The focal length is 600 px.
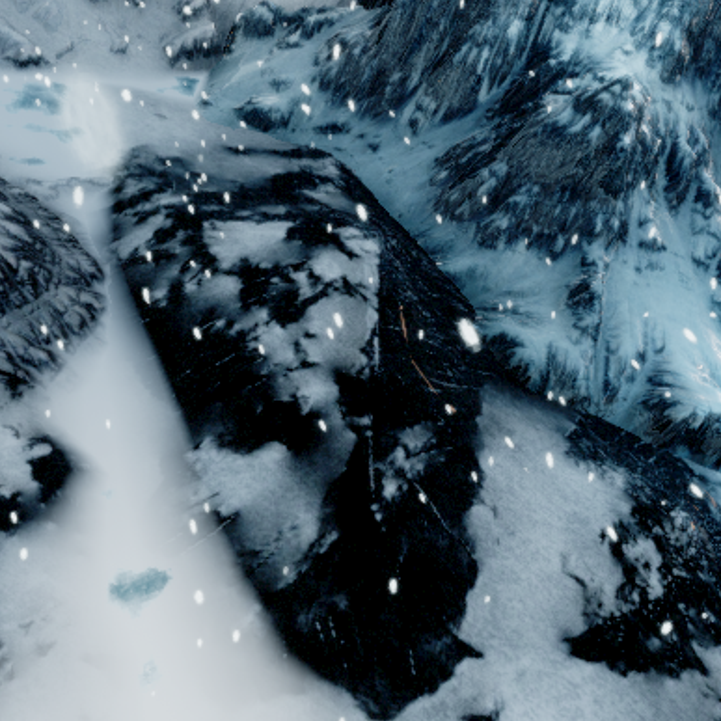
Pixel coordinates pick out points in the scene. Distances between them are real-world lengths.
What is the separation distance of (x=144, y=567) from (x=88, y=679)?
0.89 meters

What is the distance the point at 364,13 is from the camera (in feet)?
36.8

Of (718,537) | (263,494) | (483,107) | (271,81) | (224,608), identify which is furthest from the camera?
(271,81)

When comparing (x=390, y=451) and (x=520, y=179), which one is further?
(x=520, y=179)

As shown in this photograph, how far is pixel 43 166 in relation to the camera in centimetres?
829

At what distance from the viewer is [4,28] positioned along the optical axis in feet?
31.2

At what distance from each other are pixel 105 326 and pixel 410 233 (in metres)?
4.85

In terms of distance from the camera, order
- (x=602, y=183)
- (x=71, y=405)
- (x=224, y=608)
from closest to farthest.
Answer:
(x=224, y=608), (x=71, y=405), (x=602, y=183)

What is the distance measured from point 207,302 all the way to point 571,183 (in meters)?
5.75

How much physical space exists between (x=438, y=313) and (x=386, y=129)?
4625mm

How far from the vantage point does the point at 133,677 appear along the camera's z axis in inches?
194

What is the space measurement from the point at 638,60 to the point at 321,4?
21.0 ft

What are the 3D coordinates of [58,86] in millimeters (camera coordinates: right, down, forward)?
(-5096, -4678, 9845)

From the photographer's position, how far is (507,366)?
7953mm

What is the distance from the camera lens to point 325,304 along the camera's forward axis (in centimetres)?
664

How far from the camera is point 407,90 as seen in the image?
410 inches

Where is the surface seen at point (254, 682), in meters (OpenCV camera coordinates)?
(-0.82, 2.49, 5.04)

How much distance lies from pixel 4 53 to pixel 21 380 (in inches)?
270

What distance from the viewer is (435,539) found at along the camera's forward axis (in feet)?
18.6

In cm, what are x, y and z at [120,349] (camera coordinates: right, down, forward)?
(-263, -17, 670)

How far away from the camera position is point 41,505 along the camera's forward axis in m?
5.23

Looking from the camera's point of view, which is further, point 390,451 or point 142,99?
point 142,99
